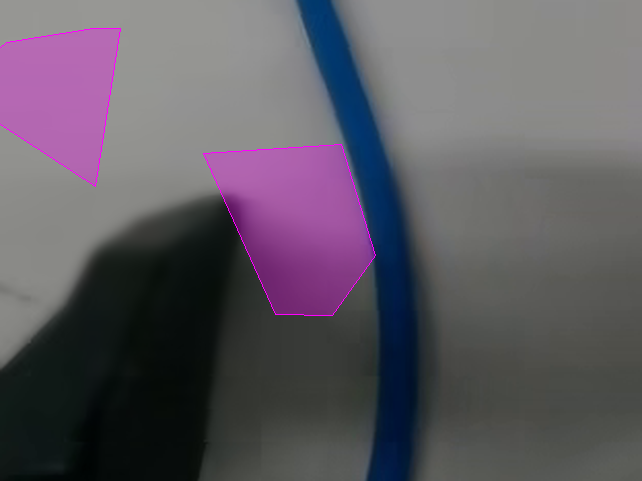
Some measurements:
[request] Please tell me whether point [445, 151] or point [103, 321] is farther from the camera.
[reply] point [445, 151]
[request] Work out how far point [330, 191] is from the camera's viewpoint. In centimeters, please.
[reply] 10.5
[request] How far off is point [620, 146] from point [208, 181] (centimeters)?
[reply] 5.4
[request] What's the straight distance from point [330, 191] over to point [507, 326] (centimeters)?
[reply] 2.8
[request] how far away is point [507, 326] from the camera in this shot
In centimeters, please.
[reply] 9.9
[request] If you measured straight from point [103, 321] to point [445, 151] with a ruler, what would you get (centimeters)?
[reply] 5.1
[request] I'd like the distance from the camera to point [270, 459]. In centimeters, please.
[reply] 9.7
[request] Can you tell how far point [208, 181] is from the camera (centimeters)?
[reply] 10.6
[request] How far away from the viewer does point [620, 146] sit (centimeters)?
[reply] 10.3
